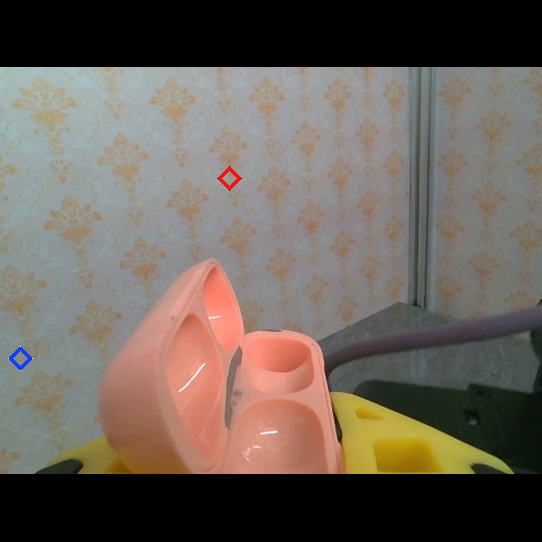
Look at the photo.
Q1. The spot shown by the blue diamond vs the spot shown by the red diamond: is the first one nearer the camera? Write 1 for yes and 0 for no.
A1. 1

